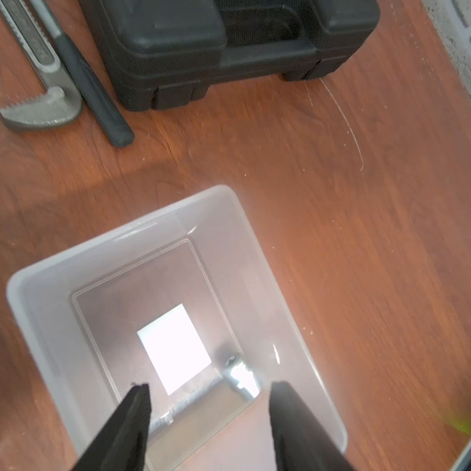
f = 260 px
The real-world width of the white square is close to 1.5 inches.
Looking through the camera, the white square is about 7.4 inches away.
